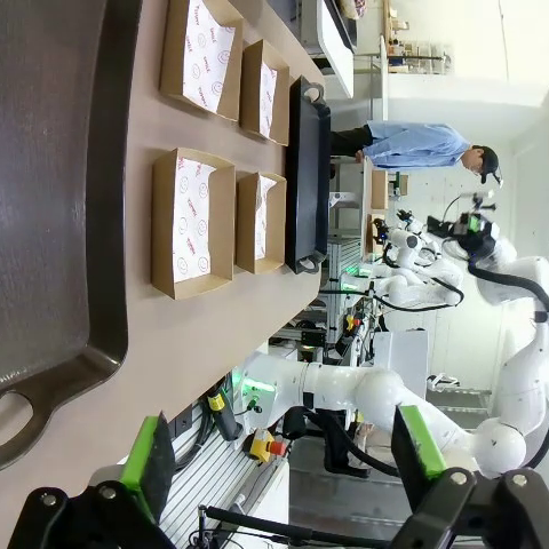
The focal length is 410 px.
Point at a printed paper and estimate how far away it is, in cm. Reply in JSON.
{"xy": [191, 257], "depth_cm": 45.7}
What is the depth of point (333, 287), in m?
2.724
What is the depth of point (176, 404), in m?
0.453
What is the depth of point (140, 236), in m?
0.373
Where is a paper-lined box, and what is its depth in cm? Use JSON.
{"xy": [265, 73], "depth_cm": 57.5}
